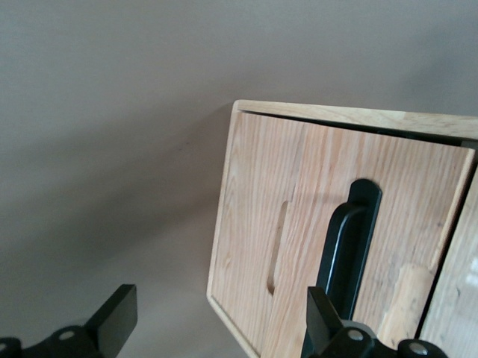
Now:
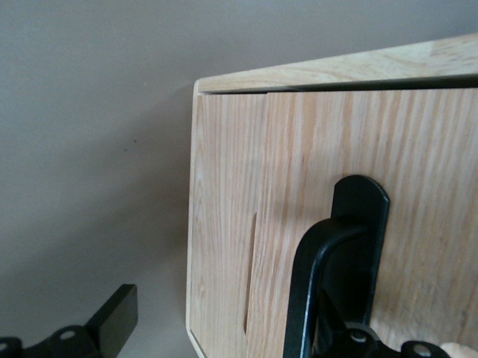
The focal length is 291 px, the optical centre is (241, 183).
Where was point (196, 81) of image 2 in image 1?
[236, 101]
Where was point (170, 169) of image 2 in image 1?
[209, 166]
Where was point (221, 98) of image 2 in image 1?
[260, 118]
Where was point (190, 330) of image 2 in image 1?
[212, 296]
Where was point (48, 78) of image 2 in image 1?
[136, 93]
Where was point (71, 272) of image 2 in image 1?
[131, 240]
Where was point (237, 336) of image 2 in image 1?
[260, 293]
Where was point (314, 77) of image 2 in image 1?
[336, 116]
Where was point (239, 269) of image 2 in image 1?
[266, 242]
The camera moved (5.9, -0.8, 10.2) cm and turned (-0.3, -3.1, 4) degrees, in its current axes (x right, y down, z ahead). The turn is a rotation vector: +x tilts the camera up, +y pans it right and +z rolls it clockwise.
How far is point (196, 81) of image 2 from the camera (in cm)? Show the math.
Same point in image 1: (236, 101)
Lens distortion: small
With the camera's turn undone = (236, 101) rotated by (0.3, 3.1, -4) degrees = (246, 99)
Parallax in x = 246 - 196 = 50 px
Pixels from centre = 246 - 241 = 5 px
Depth = (focal length * move right - pixels from centre * move ahead) / parallax = (291 * 5.9 - 5 * 10.2) / 50 = (1716.9 - 51) / 50 = 1665.9 / 50 = 33.3 cm
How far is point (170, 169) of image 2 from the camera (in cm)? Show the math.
Same point in image 1: (209, 166)
Lens distortion: small
With the camera's turn undone = (209, 166) rotated by (0.3, 3.1, -4) degrees = (224, 166)
Parallax in x = 224 - 170 = 54 px
Pixels from centre = 224 - 241 = -17 px
Depth = (focal length * move right - pixels from centre * move ahead) / parallax = (291 * 5.9 - (-17) * 10.2) / 54 = (1716.9 - (-173.4)) / 54 = 1890.3 / 54 = 35.0 cm
